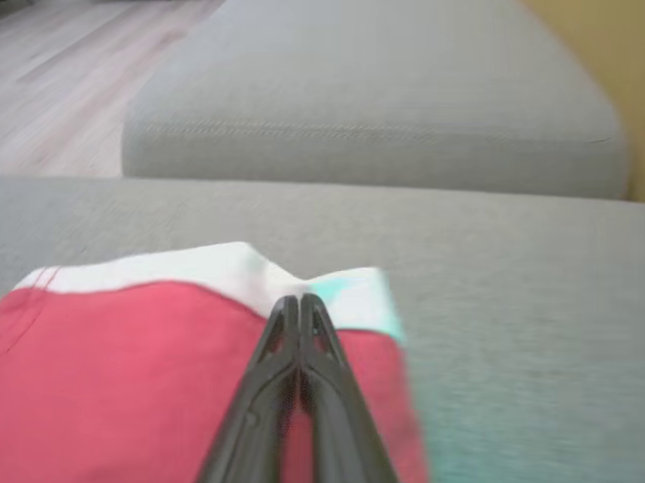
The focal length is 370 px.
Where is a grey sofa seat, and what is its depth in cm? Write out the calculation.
Pixel: (368, 80)
Edges: (161, 69), (599, 89)
Span in the image = √((599 - 161)² + (89 - 69)²) = 438 px
Physical span ≈ 48.9 cm
Distance = focal length × physical span / span in the image = 370 × 48.9 / 438 = 41.3 cm
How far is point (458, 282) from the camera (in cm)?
17.3
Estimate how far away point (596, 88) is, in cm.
39.2
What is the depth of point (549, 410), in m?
0.128
